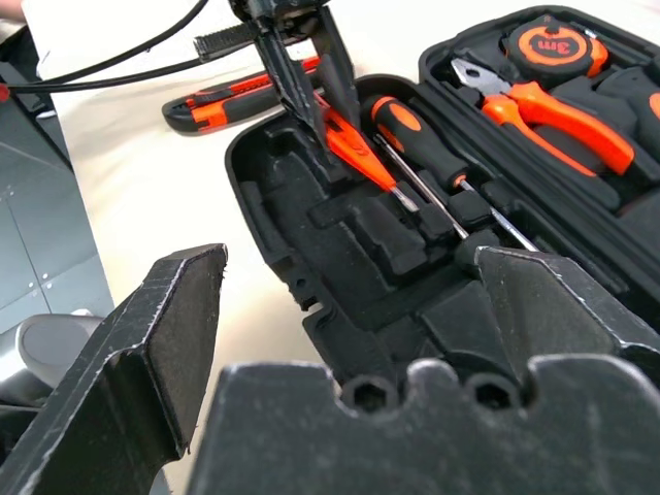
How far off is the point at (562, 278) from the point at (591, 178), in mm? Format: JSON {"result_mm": 179}
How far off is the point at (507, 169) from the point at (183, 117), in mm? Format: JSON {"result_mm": 226}
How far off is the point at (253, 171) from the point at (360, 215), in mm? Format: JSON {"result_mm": 82}
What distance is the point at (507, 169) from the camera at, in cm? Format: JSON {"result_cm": 22}
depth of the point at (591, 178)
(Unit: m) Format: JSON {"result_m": 0.21}
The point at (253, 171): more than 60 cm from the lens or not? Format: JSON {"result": false}
